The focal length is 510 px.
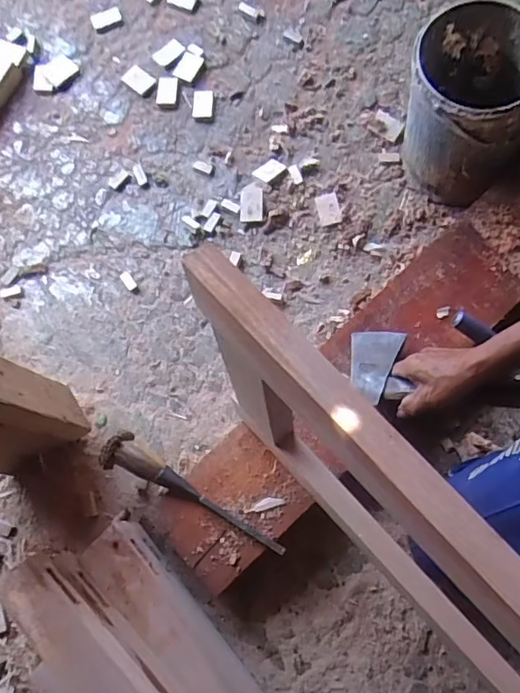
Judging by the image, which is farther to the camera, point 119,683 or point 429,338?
point 429,338

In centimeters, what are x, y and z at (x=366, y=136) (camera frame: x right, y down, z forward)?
(18.8, -34.6, 93.6)

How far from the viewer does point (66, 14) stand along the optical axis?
1.107 metres

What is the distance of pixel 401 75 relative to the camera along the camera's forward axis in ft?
3.153

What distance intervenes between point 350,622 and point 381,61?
93.9 centimetres

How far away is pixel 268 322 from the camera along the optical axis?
1.257 ft

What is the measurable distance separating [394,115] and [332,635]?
0.859m

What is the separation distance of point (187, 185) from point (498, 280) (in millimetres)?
533

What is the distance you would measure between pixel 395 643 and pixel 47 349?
693 millimetres

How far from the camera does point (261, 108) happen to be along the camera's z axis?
3.232ft

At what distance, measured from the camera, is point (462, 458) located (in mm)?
706

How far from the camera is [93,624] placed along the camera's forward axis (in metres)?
0.607

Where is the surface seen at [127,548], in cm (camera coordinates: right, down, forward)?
(-17.3, 27.0, 66.7)

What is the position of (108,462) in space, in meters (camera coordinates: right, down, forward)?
(-0.199, 0.159, 0.698)

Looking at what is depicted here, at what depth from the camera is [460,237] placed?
2.503 ft

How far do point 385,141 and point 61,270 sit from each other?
0.582m

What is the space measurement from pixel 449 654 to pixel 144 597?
42.2cm

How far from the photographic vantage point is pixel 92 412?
818 mm

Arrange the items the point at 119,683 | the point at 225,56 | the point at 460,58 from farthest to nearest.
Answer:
1. the point at 225,56
2. the point at 460,58
3. the point at 119,683

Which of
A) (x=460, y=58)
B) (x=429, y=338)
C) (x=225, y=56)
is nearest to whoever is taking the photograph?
(x=429, y=338)

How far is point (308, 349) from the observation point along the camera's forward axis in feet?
1.221

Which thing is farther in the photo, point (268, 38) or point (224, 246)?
point (268, 38)

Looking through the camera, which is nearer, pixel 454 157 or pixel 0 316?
pixel 454 157
